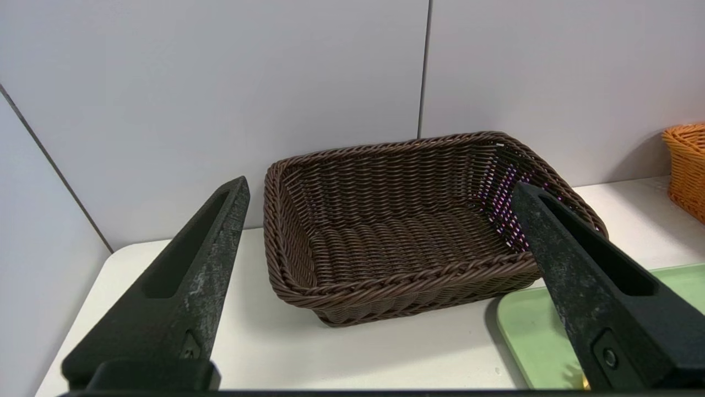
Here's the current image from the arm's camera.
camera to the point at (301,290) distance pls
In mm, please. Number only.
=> 276
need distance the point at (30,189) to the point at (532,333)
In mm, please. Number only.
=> 508
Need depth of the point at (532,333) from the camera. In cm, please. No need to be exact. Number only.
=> 34
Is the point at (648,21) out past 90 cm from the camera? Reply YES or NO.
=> NO
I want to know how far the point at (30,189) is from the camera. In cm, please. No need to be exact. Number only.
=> 35
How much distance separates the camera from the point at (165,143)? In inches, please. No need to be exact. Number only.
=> 15
